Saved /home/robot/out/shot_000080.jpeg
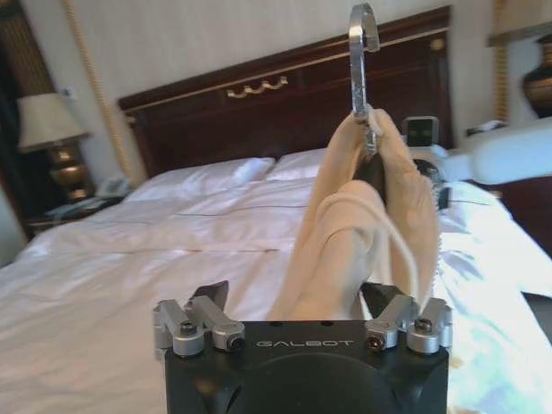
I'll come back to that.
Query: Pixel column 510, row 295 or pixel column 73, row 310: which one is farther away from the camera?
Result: Pixel column 73, row 310
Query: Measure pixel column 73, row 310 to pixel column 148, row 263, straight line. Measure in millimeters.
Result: 238 mm
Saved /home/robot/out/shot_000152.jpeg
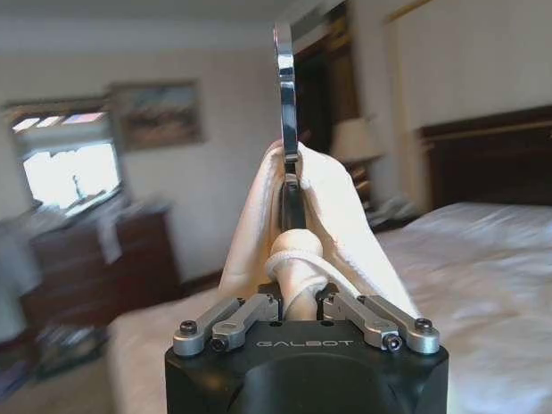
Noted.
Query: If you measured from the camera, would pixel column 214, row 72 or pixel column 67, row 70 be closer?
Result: Pixel column 67, row 70
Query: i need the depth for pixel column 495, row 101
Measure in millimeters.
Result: 2026 mm
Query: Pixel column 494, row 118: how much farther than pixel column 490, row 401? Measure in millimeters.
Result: 1259 mm
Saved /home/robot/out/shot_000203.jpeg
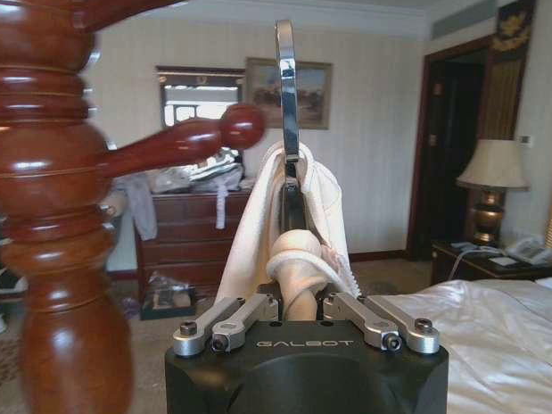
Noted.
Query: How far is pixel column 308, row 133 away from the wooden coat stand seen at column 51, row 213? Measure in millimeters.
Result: 3297 mm
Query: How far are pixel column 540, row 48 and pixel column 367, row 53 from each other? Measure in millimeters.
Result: 1437 mm
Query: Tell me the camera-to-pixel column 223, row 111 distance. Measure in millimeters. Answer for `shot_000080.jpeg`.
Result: 2069 mm
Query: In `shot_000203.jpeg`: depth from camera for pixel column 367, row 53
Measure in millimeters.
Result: 3380 mm
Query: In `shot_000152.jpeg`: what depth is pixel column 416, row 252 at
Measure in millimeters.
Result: 1513 mm
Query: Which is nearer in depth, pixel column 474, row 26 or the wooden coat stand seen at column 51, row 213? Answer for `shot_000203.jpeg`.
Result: The wooden coat stand seen at column 51, row 213
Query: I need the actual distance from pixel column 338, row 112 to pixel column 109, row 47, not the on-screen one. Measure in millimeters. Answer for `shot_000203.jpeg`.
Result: 2097 mm
